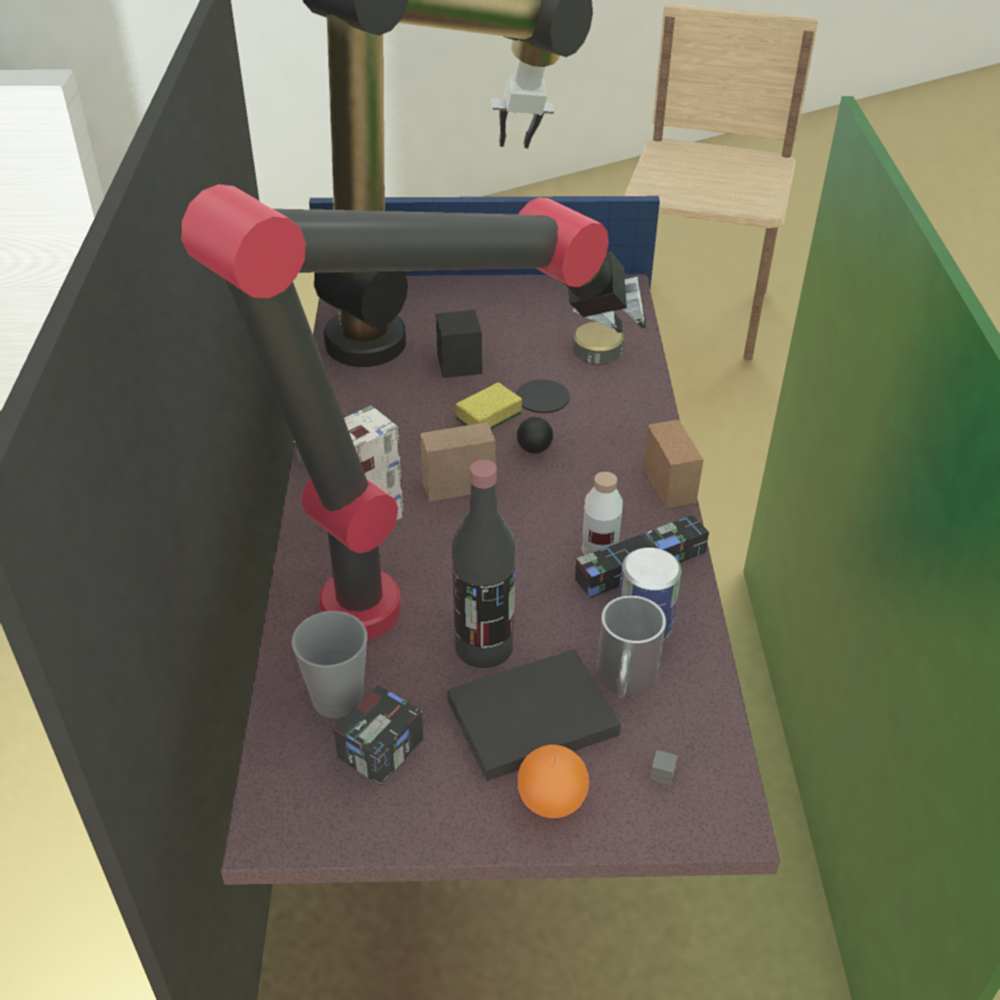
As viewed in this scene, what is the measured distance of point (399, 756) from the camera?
1.36 m

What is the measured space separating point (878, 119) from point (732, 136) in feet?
2.09

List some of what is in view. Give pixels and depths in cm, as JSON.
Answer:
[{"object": "box", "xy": [459, 343], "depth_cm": 190.8}, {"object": "cube", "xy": [663, 767], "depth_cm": 134.1}]

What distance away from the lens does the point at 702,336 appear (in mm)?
3517

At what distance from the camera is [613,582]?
157.6 centimetres

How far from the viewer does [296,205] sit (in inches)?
150.68

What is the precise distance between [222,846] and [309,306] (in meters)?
2.20

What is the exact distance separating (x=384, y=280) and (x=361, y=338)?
4.71 inches

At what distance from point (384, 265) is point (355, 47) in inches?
23.87

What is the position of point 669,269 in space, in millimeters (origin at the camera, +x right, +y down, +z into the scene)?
(554, -753, 3807)

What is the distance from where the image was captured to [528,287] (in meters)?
2.16

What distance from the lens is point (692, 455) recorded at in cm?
166.9

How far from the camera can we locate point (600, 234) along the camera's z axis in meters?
1.39

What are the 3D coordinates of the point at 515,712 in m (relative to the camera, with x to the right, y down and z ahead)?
(0.019, 0.256, 1.401)

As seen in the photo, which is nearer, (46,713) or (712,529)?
(46,713)

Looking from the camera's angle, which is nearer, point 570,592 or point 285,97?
point 570,592

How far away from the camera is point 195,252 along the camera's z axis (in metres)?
1.11
